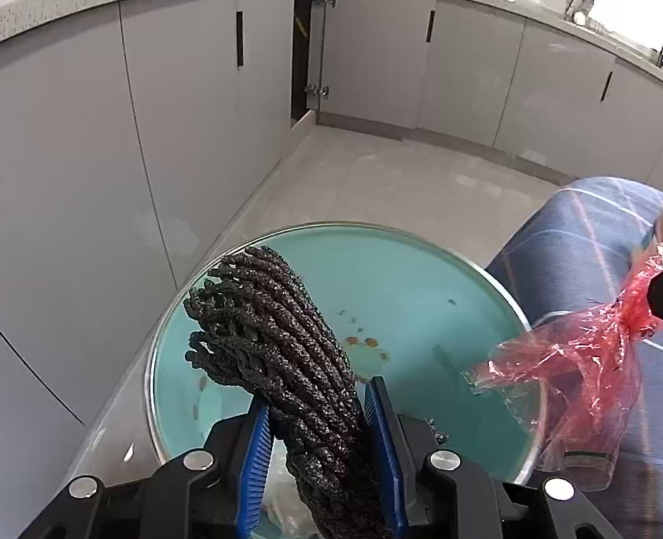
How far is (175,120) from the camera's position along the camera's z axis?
699 millimetres

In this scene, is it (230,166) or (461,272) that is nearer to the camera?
(461,272)

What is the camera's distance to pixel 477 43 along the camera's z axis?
4.428ft

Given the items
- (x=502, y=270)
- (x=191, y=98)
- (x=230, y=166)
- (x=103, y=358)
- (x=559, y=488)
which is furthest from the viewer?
(x=230, y=166)

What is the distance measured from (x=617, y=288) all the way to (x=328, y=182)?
1295mm

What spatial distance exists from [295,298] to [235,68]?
3.064 feet

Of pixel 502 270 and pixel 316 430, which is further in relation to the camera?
pixel 502 270

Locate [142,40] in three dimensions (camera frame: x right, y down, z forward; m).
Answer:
(-0.314, -0.397, 0.514)

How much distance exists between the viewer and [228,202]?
1078 millimetres

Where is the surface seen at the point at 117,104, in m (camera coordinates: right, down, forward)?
(-0.347, -0.277, 0.521)

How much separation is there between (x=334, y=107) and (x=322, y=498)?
1838 mm

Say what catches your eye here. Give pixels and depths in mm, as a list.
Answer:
- teal bin (442, 282): 272 mm

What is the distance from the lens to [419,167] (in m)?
1.610

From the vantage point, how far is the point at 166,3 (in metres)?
0.525

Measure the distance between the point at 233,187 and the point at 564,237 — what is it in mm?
955

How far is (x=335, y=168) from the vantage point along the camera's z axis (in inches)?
60.48

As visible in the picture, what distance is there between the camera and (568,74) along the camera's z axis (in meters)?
1.289

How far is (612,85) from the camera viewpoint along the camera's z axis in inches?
48.27
